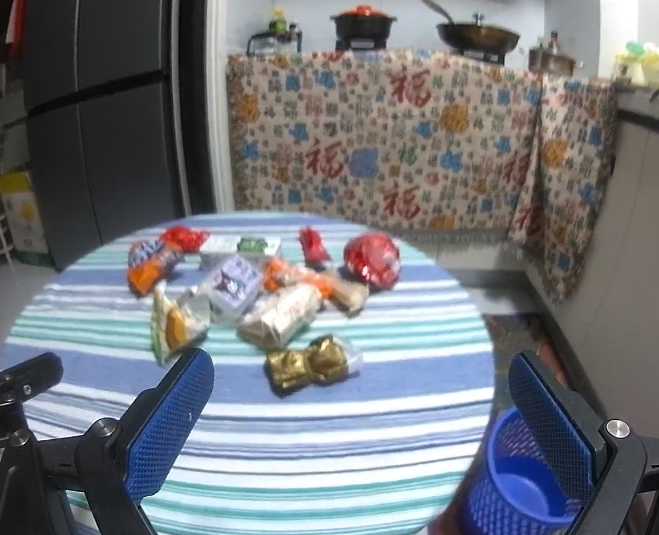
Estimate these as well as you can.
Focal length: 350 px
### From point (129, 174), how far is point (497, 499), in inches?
About 54.2 in

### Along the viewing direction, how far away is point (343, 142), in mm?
About 989 mm

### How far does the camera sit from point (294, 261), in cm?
About 54.9 cm

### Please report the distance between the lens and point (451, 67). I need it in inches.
About 32.6 in

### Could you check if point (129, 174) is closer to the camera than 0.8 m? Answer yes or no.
No

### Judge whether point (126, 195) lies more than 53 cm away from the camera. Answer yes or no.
Yes

